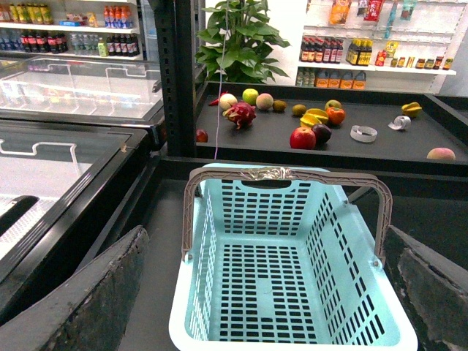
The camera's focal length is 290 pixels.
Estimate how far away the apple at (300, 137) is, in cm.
104.8
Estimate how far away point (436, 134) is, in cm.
130.0
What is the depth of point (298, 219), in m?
0.685
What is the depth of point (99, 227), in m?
0.617
